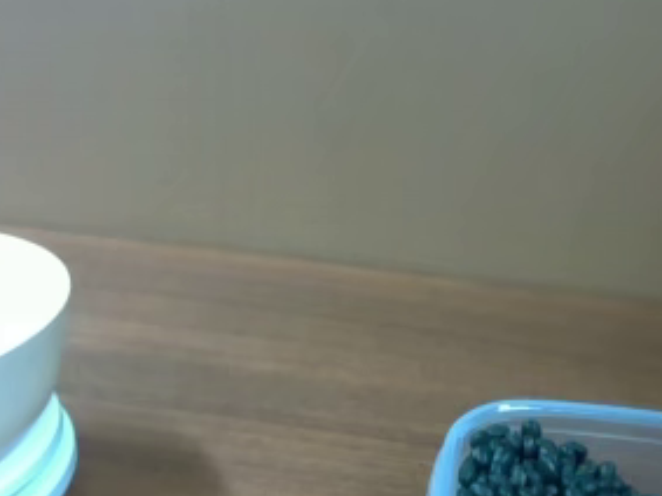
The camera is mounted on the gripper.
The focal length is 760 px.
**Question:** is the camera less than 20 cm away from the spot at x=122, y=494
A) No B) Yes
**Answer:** A

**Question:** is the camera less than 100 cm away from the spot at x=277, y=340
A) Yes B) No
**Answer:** A

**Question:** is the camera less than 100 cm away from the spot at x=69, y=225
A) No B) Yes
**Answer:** B

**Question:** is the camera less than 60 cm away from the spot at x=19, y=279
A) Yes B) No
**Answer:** A

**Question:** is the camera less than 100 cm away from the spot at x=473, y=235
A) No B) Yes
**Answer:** B

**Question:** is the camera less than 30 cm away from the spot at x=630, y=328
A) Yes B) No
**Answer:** B

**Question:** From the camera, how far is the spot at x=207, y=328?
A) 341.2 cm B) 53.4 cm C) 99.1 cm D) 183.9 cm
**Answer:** B

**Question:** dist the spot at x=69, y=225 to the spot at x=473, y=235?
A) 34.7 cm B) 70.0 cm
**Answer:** A

